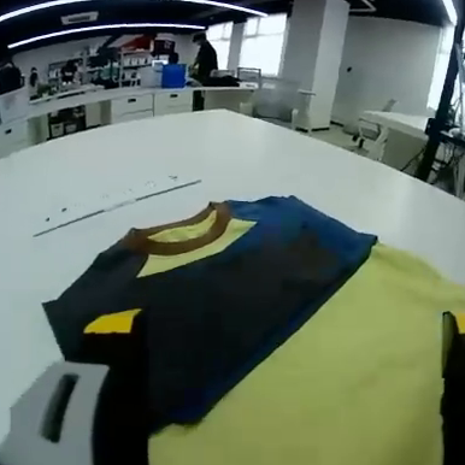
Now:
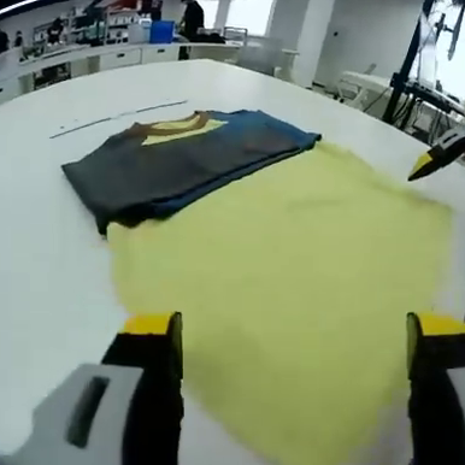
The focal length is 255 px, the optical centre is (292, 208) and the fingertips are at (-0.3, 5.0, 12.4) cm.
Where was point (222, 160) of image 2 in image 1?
[254, 314]
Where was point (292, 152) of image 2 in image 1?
[345, 276]
